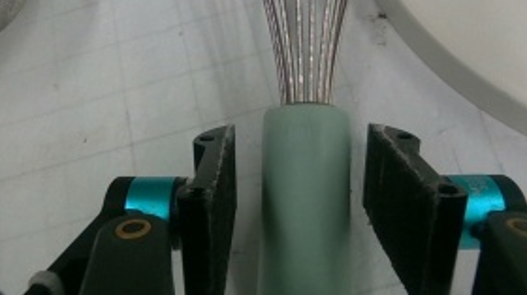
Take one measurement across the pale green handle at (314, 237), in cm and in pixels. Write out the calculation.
Actual size ≈ 1.7 cm
Opposite edges: (262, 237), (349, 237)
Apparent size = 349 - 262 = 87 px
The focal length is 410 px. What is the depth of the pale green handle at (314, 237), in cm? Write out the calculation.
Distance from the camera = focal length × actual size / apparent size = 410 × 1.7 / 87 = 8.0 cm
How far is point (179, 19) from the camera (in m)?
0.14
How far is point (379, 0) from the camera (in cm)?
13.3
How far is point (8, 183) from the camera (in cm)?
13.3
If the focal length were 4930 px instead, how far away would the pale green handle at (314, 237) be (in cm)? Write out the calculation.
Distance from the camera = focal length × actual size / apparent size = 4930 × 1.7 / 87 = 96.3 cm
